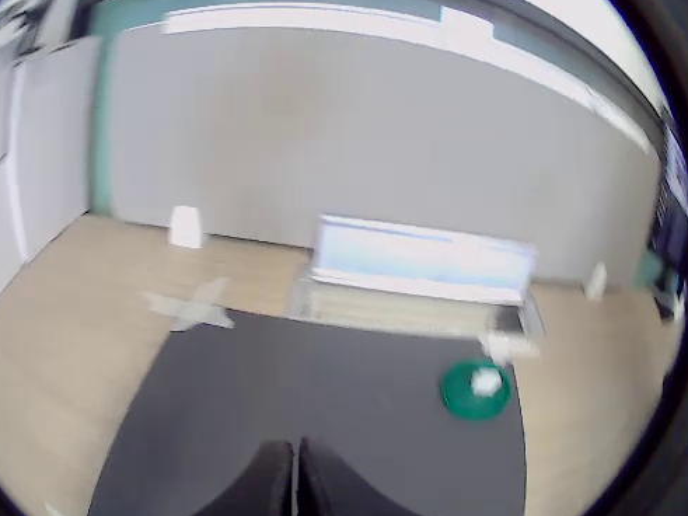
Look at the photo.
Estimate how far from the lens the point at <485, 383> is.
~36.7 cm.
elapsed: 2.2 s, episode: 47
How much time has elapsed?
2.2 s
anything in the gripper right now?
No, nothing
So is the point at <458, 394> further from the camera than 30 cm, would you say? Return a boolean.
True
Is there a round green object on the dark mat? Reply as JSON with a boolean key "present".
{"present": true}
Please tell me the depth of the point at <548, 234> as seen from the camera.
~48.4 cm.
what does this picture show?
A blurry wrist-camera view of a wooden table with a dark mat taped down on it, a green dish with a small white object on the mat, and a pale bin-like object behind it, in front of a grey partition.
